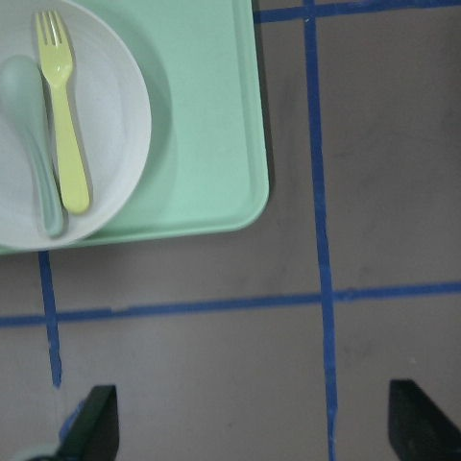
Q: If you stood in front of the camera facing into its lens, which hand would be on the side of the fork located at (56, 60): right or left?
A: right
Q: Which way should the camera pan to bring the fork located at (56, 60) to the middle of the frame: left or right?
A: left
